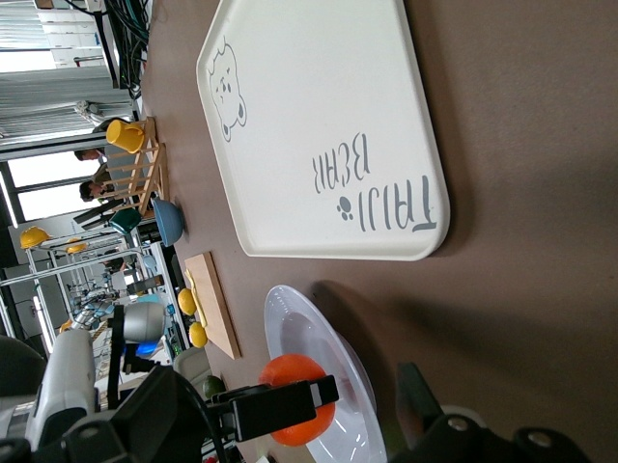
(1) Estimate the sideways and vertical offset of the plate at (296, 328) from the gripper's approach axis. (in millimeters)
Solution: To center the plate at (296, 328) on the tool axis, the gripper moves 3 mm to the left and 70 mm down.
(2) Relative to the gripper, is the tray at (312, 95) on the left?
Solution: No
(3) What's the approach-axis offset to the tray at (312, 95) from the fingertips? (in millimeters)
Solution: Approx. 142 mm.
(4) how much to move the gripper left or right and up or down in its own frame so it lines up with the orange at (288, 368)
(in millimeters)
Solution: You'd move 8 mm to the left and 80 mm down.
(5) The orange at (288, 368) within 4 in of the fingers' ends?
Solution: No
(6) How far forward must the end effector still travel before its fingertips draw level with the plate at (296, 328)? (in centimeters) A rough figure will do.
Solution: 23 cm from the fingertips.
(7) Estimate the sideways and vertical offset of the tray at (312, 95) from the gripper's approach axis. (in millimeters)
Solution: To center the tray at (312, 95) on the tool axis, the gripper moves 13 mm to the right and 150 mm up.
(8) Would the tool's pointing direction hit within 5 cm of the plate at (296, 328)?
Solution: No
